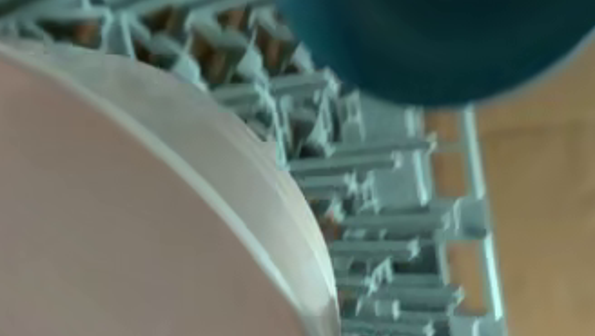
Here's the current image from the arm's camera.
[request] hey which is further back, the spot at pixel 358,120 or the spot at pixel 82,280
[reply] spot at pixel 358,120
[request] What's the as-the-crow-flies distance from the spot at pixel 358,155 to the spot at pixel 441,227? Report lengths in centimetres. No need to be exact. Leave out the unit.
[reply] 9
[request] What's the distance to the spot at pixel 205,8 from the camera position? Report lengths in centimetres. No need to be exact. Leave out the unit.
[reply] 32
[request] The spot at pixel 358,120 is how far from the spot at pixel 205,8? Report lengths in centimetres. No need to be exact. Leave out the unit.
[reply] 17
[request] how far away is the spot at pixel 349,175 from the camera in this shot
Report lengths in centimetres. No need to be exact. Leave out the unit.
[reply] 42
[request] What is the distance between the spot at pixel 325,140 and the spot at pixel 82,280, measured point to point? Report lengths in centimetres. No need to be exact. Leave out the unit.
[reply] 29
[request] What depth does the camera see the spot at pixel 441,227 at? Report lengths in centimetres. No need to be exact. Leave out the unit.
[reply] 44
